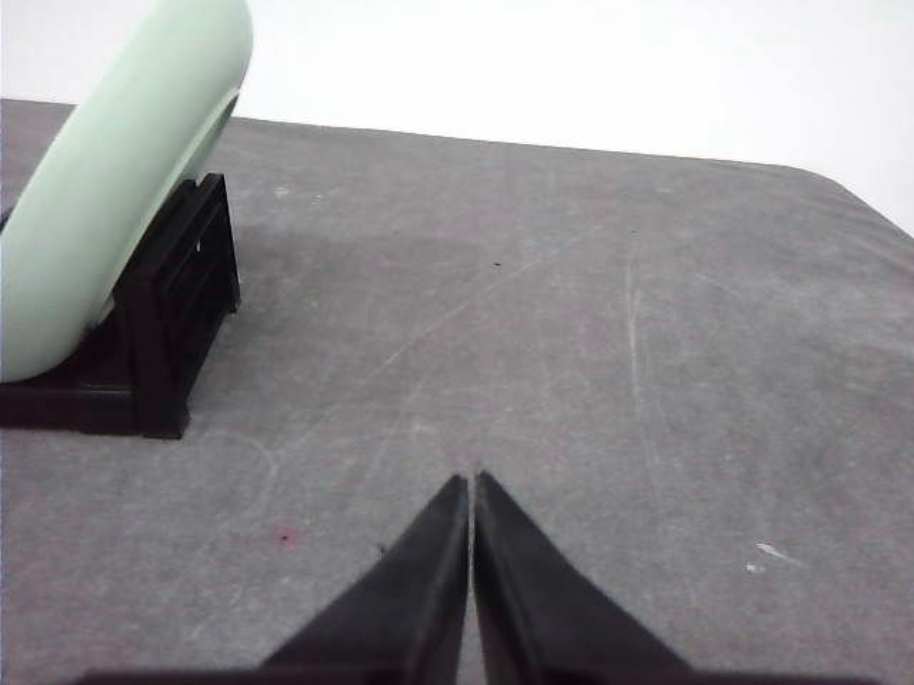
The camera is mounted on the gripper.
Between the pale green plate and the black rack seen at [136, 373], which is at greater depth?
the black rack
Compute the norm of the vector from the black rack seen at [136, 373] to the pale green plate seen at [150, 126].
10.7cm
